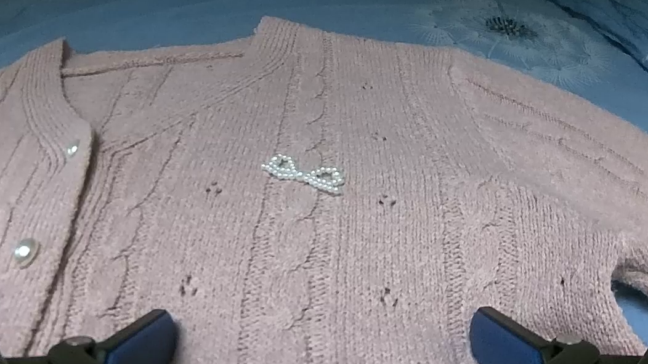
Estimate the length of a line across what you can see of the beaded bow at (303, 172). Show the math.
Actual size ≈ 3.7 cm
Endpoints: (266, 162), (344, 184)
Size in the image = √((344 - 266)² + (184 - 162)²) = 81 px
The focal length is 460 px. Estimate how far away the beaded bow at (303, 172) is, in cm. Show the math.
Distance = focal length × actual size / size in the image = 460 × 3.7 / 81 = 21.0 cm
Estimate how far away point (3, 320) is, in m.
0.13
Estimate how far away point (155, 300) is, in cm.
14.9
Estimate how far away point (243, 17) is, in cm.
36.7
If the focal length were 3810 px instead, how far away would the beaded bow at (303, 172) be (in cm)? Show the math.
Distance = focal length × actual size / size in the image = 3810 × 3.7 / 81 = 174.0 cm
